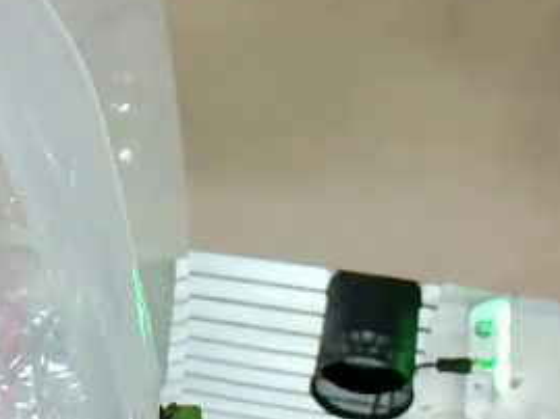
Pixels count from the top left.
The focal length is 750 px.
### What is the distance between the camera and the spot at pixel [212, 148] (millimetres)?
It's roughly 367 mm from the lens.

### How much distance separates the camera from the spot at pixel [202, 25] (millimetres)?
Depth: 323 mm.

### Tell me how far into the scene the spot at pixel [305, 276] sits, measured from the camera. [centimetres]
63.0 cm, roughly.

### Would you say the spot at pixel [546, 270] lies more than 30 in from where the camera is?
No

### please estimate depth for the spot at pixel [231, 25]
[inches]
Estimated at 12.7 in.

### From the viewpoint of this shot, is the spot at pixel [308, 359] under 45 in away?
Yes

